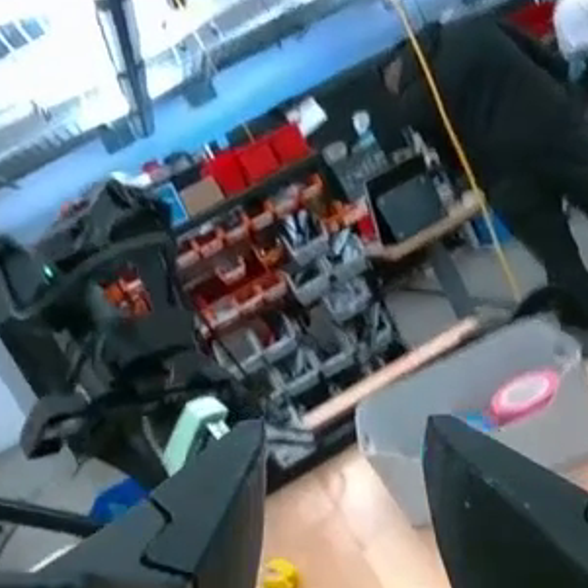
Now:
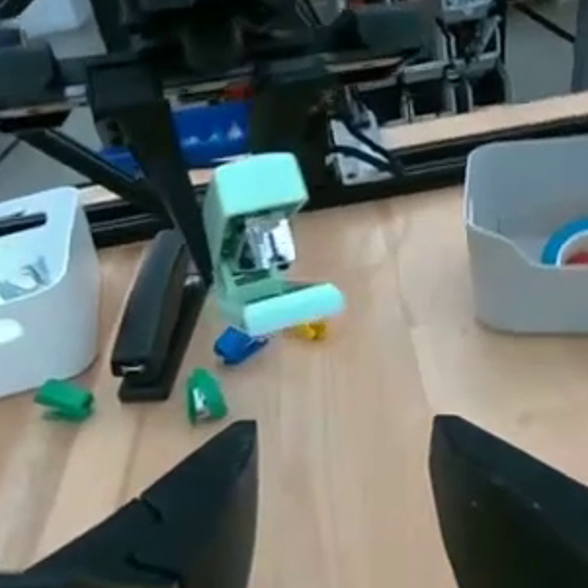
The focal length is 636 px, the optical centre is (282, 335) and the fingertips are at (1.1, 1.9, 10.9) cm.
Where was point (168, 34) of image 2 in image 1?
[126, 383]
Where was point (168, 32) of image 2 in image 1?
[127, 382]
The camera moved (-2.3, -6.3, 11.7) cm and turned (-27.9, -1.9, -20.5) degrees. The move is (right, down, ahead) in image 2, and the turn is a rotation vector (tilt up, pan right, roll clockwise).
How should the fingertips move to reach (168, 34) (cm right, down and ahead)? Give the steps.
In image 1: (126, 383)
Lens distortion: too large to triangulate
Estimated depth: about 23.4 cm
Right of the camera = (x - centre x) * depth / focal length = (168 - 282) * 23.4 / 636 = -4.2 cm
Down from the camera = (y - centre y) * depth / focal length = (34 - 335) * 23.4 / 636 = -11.1 cm
Offset = (right, down, depth) - fingertips = (-4.2, -11.1, 23.4) - (1.1, 1.9, 10.9) = (-5.3, -13.0, 12.5) cm
Would closing now pinch that exact spot? no
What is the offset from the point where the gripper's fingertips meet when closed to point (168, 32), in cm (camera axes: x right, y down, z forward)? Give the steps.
In image 1: (127, 382)
Lens distortion: too large to triangulate
Estimated depth: about 23.3 cm
Right of the camera = (x - centre x) * depth / focal length = (168 - 282) * 23.3 / 636 = -4.2 cm
Down from the camera = (y - centre y) * depth / focal length = (32 - 335) * 23.3 / 636 = -11.1 cm
Offset = (right, down, depth) - fingertips = (-4.2, -11.1, 23.3) - (1.1, 1.9, 10.9) = (-5.3, -13.0, 12.4) cm
Would closing now pinch that exact spot? no
